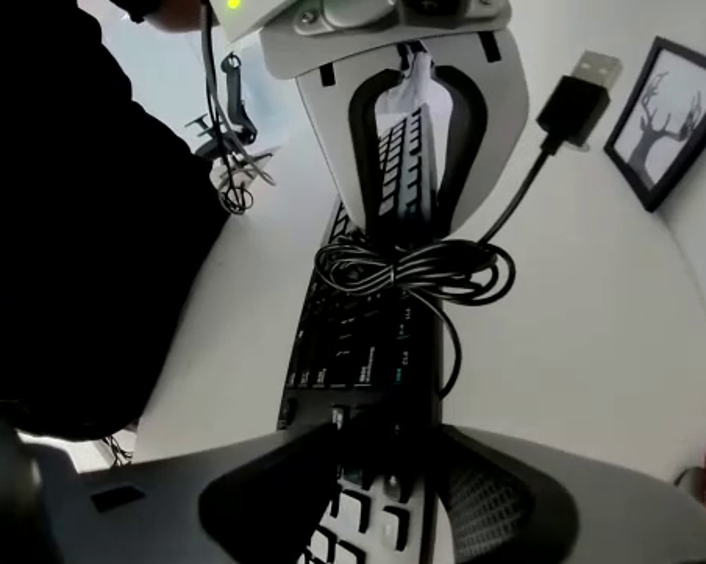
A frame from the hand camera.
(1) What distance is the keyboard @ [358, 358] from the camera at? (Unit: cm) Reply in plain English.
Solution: Depth: 11.1 cm.
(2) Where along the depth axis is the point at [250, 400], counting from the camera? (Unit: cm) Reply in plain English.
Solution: I'd estimate 17.9 cm.
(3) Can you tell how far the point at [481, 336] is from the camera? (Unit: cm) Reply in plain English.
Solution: It's about 15.2 cm away.
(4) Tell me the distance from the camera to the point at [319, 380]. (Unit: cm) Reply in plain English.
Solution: Estimated at 11.7 cm.
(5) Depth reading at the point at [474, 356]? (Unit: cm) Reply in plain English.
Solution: About 14.6 cm from the camera.
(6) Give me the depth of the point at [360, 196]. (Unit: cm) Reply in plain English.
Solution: 13.1 cm, roughly.
